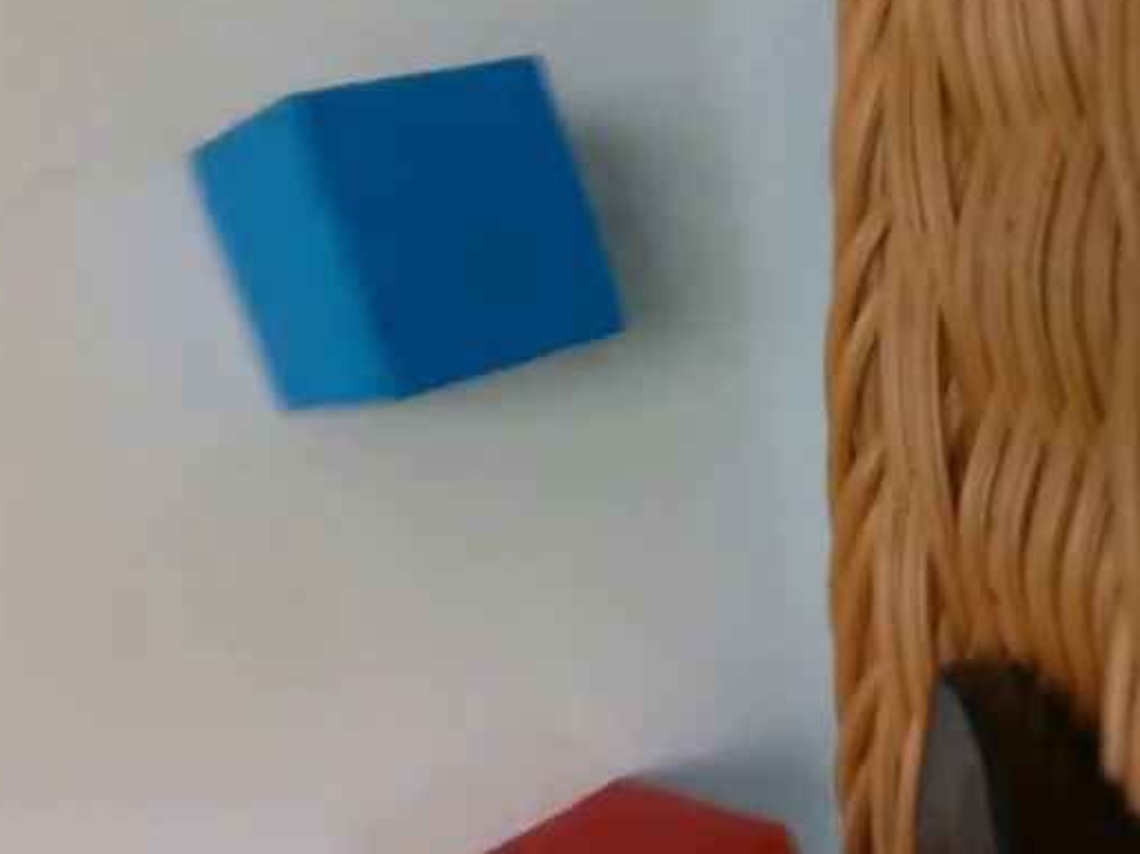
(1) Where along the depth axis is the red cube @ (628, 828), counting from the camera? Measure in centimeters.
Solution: 27.8 centimeters
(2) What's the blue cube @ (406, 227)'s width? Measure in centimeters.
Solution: 6.8 centimeters
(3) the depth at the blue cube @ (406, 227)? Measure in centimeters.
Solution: 22.6 centimeters
